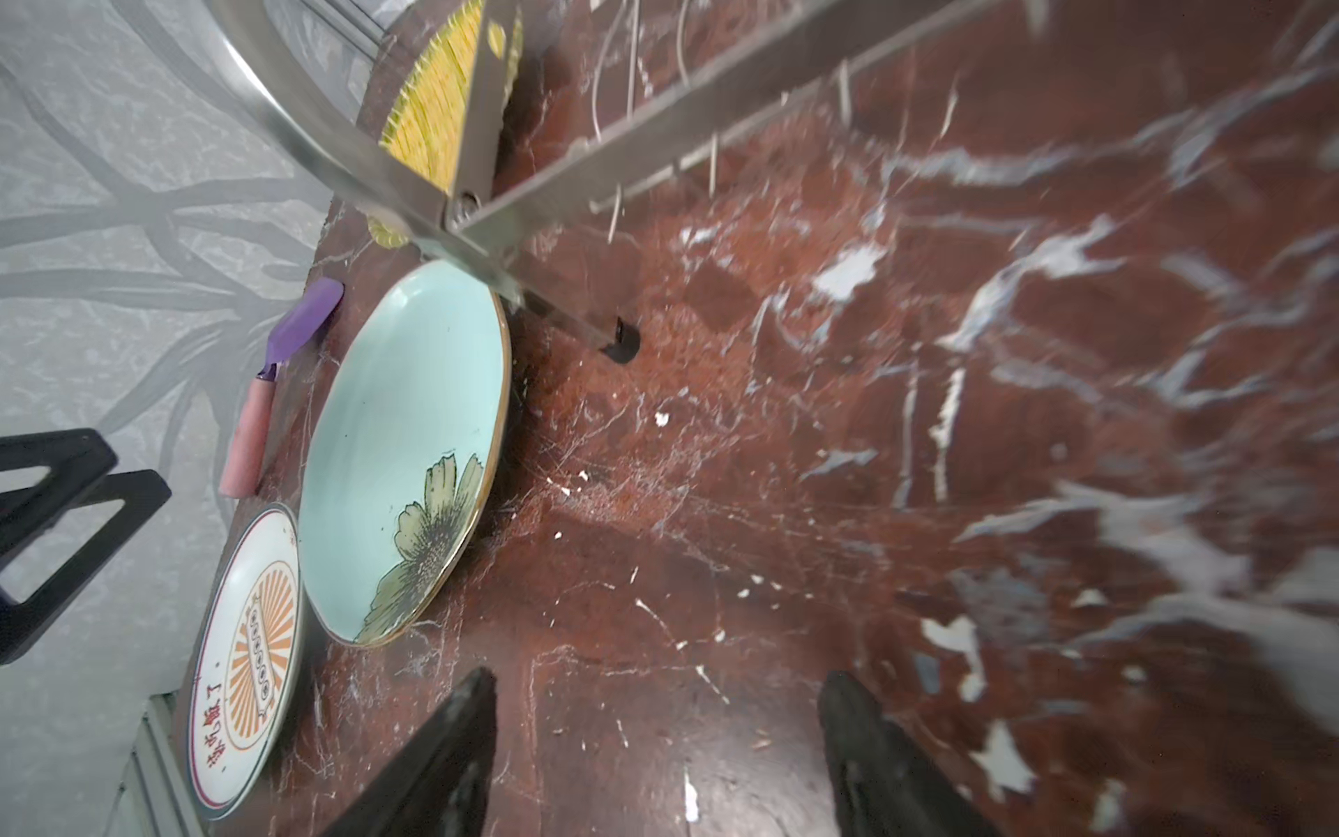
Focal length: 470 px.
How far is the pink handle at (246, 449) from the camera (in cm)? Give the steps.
Real size ≈ 10.0 cm
Edge pixels: (235, 497), (264, 380)
Size in pixels = √((264 - 235)² + (497 - 380)²) = 121 px
Distance = focal length · real size / size in pixels = 470 · 10.0 / 121 = 38.8 cm
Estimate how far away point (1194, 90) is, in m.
0.111
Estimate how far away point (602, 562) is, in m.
0.181
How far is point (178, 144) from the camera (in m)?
0.472
